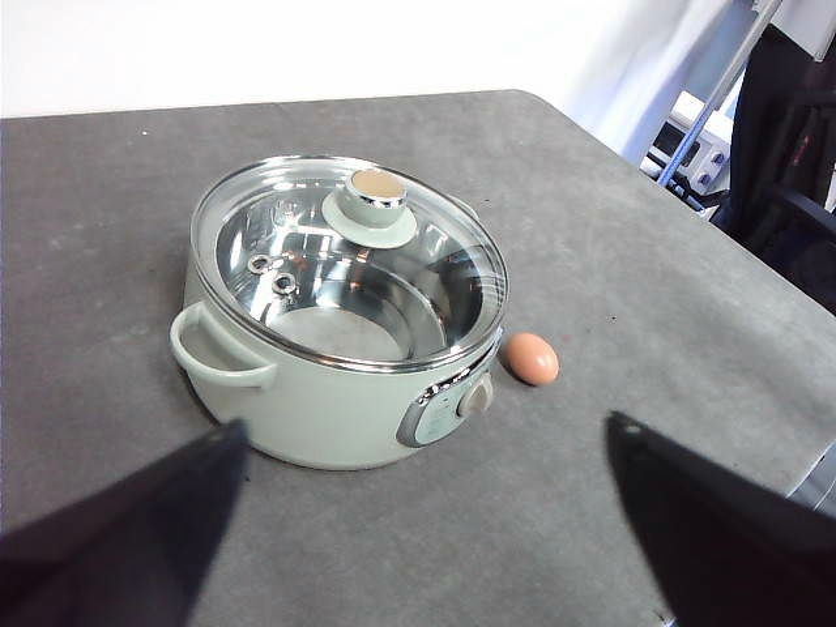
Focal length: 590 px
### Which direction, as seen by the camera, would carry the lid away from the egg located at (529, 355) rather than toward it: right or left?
Left.

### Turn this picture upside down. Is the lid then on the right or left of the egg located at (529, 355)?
Right.

